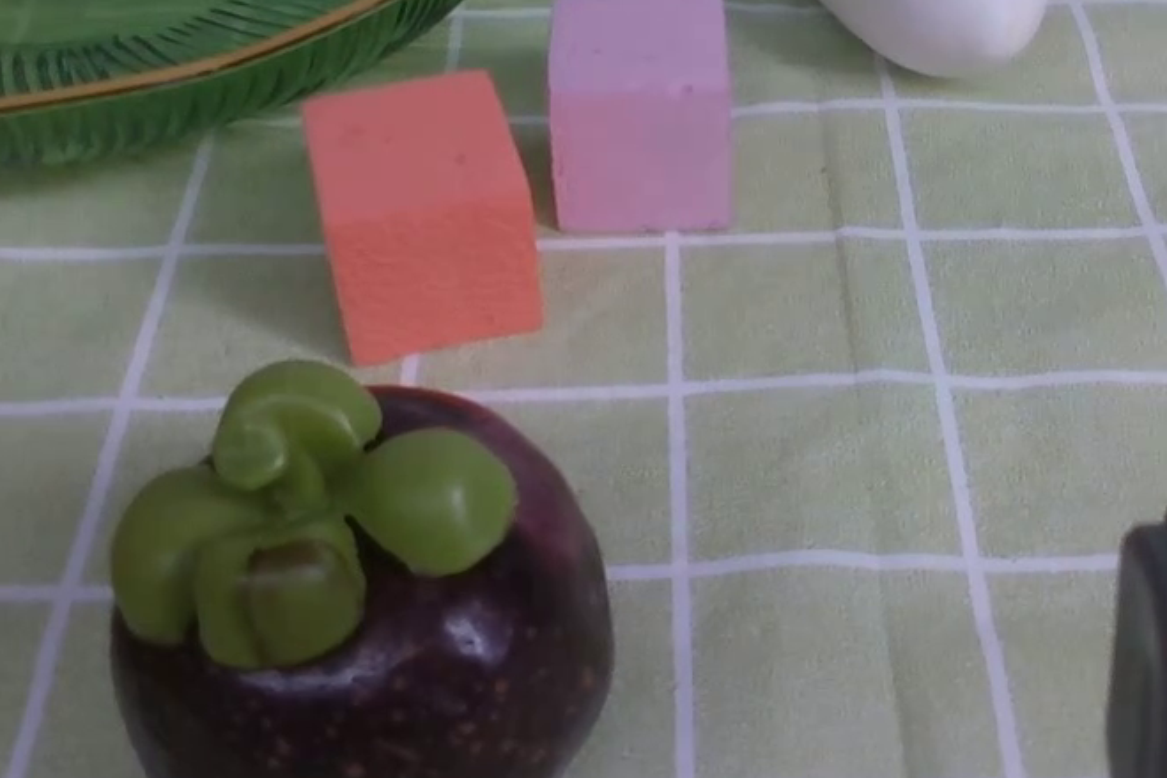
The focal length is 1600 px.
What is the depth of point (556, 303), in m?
0.300
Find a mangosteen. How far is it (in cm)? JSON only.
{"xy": [358, 566], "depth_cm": 19.2}
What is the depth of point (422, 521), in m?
0.193
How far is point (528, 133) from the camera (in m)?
0.336
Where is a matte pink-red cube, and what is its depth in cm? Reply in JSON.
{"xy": [641, 57], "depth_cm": 29.8}
